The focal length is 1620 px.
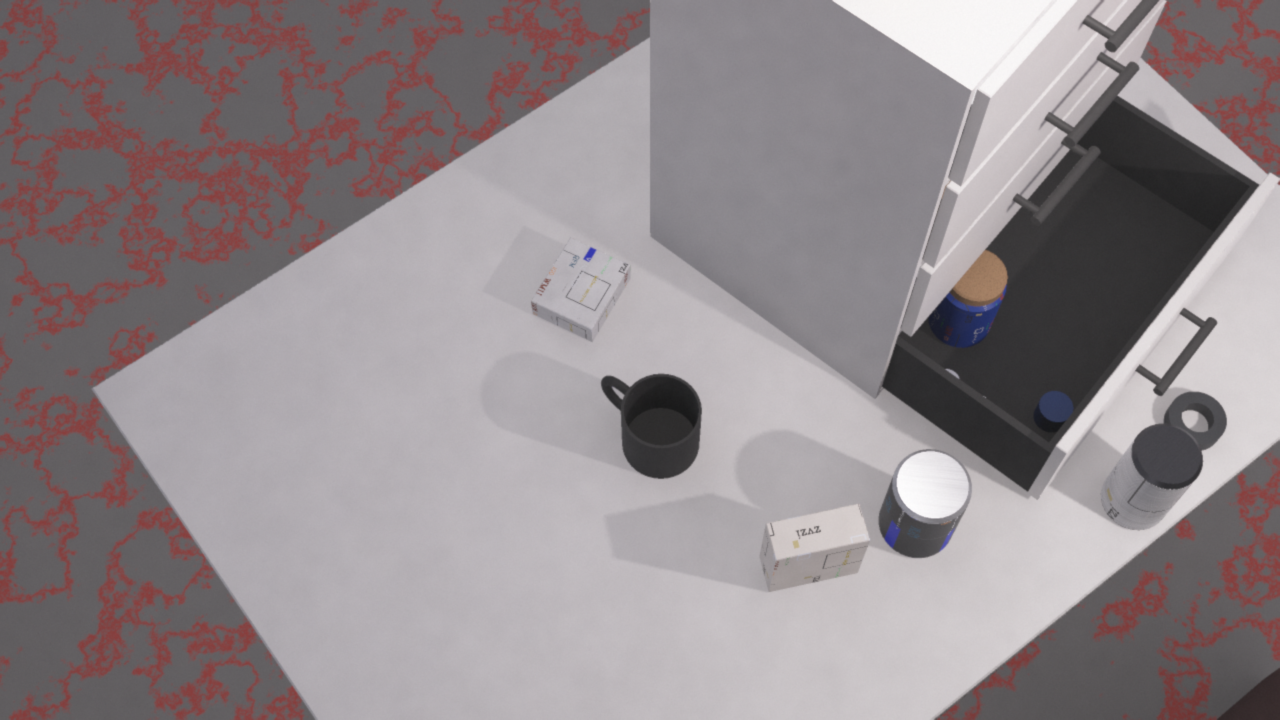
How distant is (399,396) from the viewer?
166.7cm

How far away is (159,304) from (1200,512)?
175.8cm

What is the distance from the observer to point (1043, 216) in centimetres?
151.0

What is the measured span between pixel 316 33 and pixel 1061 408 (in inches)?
72.52

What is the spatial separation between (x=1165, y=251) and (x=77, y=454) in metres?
1.764

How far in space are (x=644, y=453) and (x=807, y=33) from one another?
48.6 centimetres

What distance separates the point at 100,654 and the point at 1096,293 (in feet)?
5.340

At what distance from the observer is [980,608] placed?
1.569 metres

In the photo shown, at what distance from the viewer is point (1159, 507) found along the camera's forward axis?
1.538m

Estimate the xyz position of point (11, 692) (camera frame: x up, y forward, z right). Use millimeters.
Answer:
(-509, 2484, -962)

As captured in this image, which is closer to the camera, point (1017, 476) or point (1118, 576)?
point (1017, 476)

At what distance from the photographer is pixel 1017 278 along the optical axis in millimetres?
1710

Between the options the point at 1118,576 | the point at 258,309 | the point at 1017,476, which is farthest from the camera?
the point at 1118,576

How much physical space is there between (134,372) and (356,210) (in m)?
1.196

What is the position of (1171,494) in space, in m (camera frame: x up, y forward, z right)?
(-0.125, 1.507, 0.494)

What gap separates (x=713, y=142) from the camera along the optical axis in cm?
149.0

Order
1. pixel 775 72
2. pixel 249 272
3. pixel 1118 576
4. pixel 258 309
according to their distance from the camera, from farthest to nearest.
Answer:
pixel 249 272 > pixel 1118 576 > pixel 258 309 > pixel 775 72

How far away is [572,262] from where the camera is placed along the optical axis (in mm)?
1697

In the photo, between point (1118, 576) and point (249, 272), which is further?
point (249, 272)

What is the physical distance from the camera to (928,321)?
1.682m

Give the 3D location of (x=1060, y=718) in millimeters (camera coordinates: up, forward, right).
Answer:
(-543, 2459, 637)

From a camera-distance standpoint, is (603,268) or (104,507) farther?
(104,507)

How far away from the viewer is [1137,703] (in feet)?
8.097
